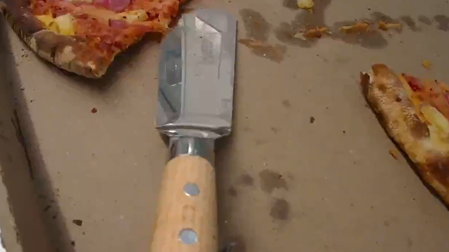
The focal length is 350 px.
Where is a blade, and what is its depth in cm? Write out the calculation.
Location: (198, 52)
Opposite edges: (158, 70), (233, 74)
Span in the image = sqrt((233 - 158)**2 + (74 - 70)**2) = 75 px
Physical span ~ 4.1 cm
Distance = focal length * physical span / span in the image = 350 * 4.1 / 75 = 19.1 cm
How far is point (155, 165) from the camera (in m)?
0.191
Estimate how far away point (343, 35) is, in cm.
26.0
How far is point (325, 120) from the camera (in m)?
0.213
